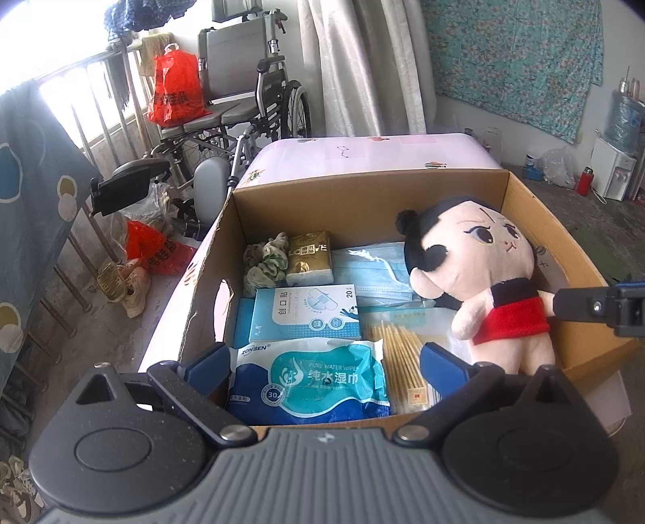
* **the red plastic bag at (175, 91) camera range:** 41.4 in
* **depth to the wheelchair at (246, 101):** 51.2 in
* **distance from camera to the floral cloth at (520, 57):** 45.0 in
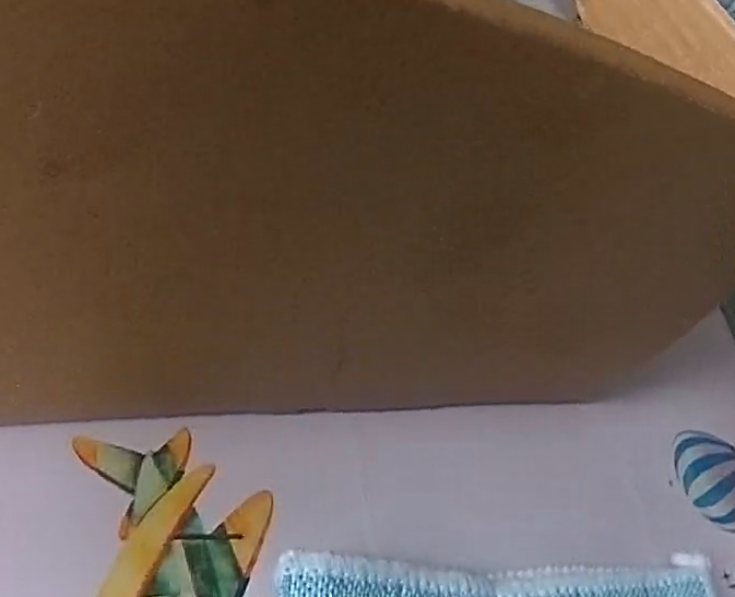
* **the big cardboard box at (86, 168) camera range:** 4.8 in
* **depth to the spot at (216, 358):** 7.0 in
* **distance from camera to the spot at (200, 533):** 7.1 in
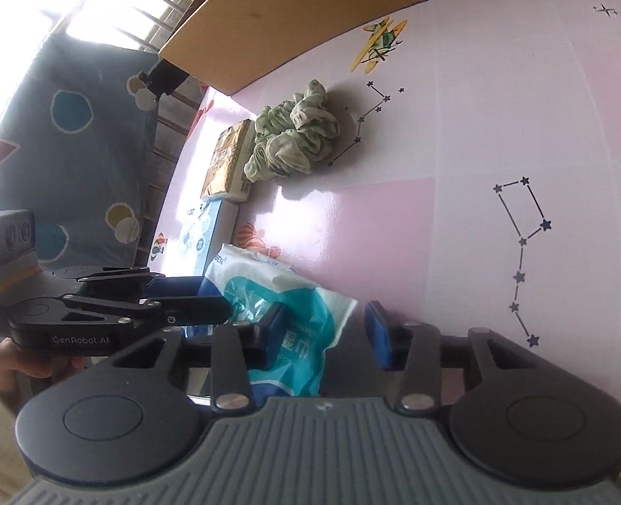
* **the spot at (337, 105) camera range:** 10.6 in
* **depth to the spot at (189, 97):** 60.6 in
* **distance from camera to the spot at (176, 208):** 17.1 in
